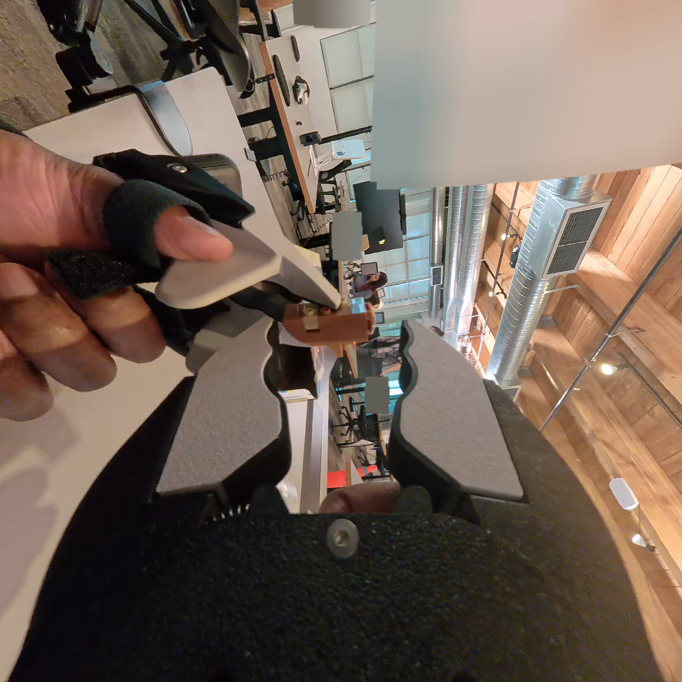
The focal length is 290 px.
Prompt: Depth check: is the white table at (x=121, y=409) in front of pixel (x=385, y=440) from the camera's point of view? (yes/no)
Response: Yes.

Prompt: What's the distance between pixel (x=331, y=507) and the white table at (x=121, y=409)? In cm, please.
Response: Approx. 17.9 cm.

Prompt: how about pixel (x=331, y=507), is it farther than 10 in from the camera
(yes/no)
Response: No.

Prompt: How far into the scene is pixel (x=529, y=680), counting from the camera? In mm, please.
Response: Approx. 37 mm.

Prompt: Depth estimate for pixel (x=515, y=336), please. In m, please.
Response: Approx. 3.599 m.

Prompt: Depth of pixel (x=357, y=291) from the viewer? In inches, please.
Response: Approx. 153.5 in.

